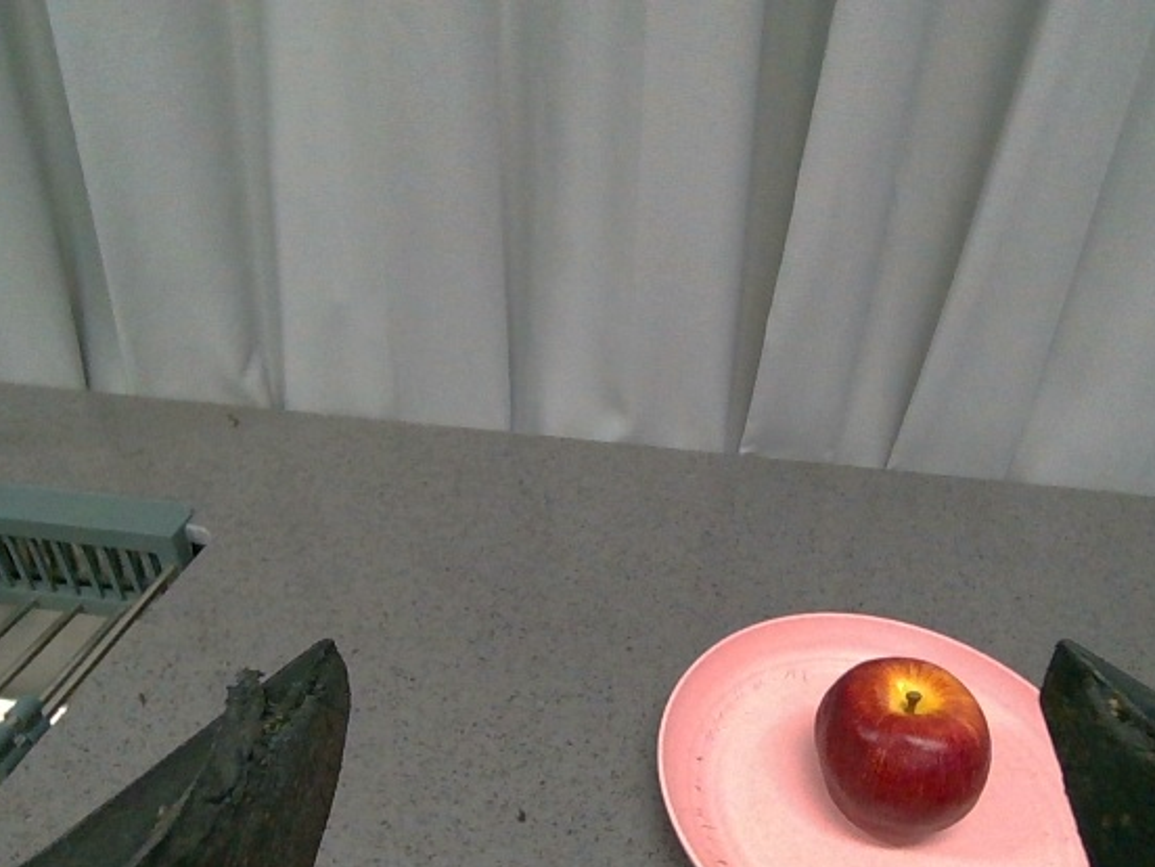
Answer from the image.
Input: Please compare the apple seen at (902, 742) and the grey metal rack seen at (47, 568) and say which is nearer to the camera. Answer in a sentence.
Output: Between the apple seen at (902, 742) and the grey metal rack seen at (47, 568), the one more in the foreground is the apple.
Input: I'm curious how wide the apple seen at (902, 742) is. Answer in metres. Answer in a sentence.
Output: To grasp the apple seen at (902, 742), the gripper must open about 0.078 metres.
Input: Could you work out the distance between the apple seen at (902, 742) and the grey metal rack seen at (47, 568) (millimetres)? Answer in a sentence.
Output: In the real scene, the apple seen at (902, 742) and the grey metal rack seen at (47, 568) are separated by 606 millimetres, point to point.
